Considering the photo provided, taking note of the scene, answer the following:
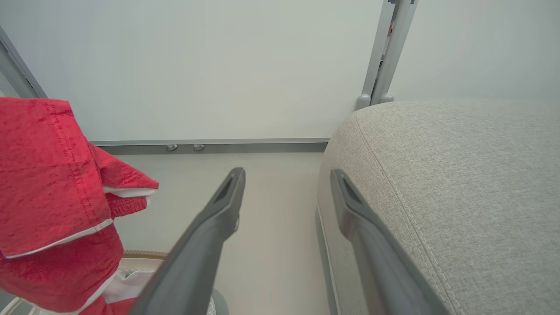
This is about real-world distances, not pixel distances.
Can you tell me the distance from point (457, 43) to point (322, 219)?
57.3 cm

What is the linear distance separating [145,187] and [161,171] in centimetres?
54.3

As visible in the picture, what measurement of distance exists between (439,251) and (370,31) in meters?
0.53

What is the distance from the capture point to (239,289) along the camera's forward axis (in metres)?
0.45

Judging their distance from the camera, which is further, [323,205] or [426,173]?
[323,205]

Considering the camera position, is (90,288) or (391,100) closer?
(90,288)

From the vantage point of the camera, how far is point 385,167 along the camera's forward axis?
268 mm

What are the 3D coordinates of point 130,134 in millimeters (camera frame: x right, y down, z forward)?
(-500, -74, 709)

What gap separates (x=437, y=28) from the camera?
1.686 feet

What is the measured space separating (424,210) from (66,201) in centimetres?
33.0

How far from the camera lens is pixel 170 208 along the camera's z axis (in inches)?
24.21

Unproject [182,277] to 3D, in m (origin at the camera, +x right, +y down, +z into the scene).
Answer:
(-0.027, 0.033, 0.058)

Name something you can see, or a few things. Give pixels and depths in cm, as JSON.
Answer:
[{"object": "seat", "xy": [459, 175], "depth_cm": 22.4}, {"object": "hanging clothing", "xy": [44, 166], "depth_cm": 16.9}]

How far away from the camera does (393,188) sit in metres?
0.24

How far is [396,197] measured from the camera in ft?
0.77

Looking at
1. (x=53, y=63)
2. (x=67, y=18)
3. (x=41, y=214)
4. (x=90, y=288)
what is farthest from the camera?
(x=53, y=63)

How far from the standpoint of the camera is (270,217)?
0.59m

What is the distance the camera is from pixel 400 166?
10.16 inches
